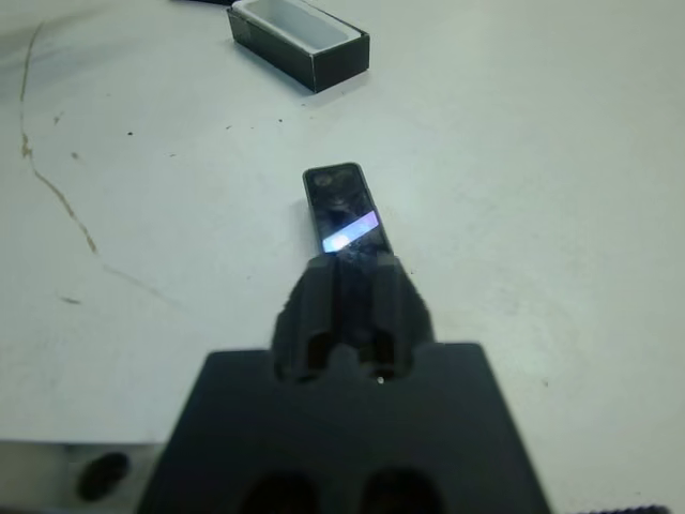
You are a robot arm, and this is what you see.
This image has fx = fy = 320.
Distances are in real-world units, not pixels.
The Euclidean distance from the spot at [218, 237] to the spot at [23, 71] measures 26.0 cm.
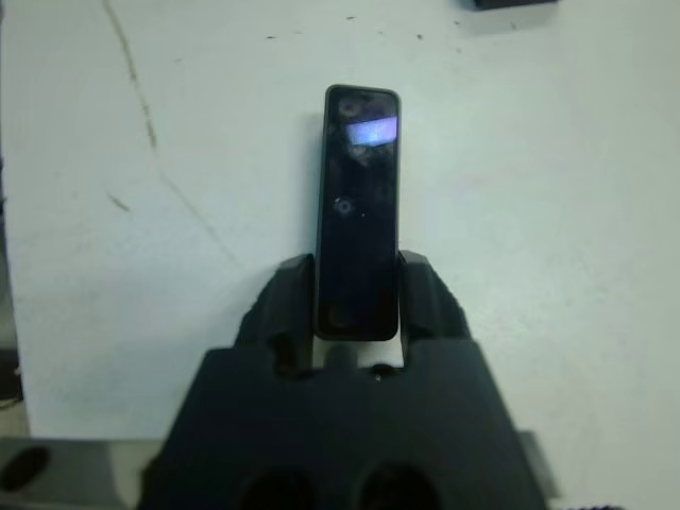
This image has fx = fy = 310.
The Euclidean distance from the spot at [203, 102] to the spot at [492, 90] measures 12.3 cm.
